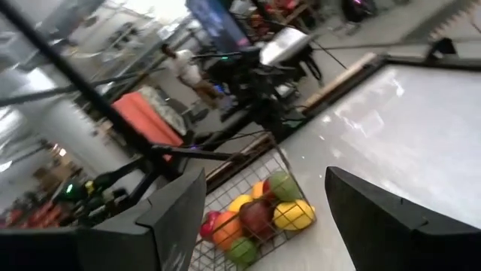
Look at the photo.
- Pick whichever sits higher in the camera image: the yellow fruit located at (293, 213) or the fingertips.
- The fingertips are higher in the camera image.
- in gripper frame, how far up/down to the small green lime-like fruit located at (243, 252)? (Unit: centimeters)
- Move the gripper 28.4 cm down.
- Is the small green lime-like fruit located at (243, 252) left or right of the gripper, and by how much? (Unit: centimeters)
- Best guess: 1.1 cm left.
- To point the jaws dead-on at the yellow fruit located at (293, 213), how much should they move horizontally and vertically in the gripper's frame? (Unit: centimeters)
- It's 7.5 cm right and 21.1 cm down in the gripper's frame.
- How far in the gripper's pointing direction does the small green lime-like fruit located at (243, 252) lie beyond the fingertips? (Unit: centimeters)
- 23.3 cm ahead.
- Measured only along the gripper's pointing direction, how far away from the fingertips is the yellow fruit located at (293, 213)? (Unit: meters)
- 0.247 m forward.
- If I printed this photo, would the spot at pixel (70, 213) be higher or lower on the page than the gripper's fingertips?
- The spot at pixel (70, 213) is lower in the photo.
